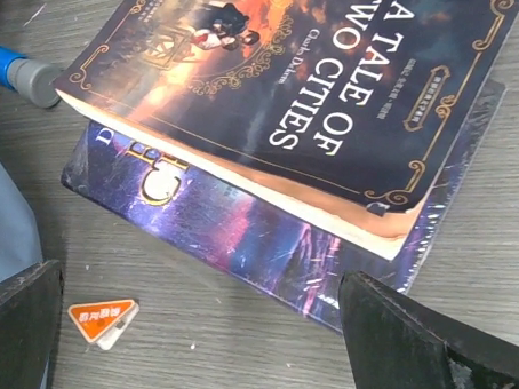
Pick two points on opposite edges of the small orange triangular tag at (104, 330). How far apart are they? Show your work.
Actual span ≈ 3.1 cm
Edge pixels: (102, 302), (107, 349)
Span in the image = √((107 - 102)² + (349 - 302)²) = 47 px
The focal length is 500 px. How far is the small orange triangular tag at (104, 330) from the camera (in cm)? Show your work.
Distance = focal length · actual span / span in the image = 500 · 3.1 / 47 = 33.0 cm
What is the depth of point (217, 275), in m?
0.313
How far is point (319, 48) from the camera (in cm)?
25.7
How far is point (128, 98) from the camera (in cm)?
27.2
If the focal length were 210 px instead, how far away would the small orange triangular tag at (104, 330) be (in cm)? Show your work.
Distance = focal length · actual span / span in the image = 210 · 3.1 / 47 = 13.9 cm
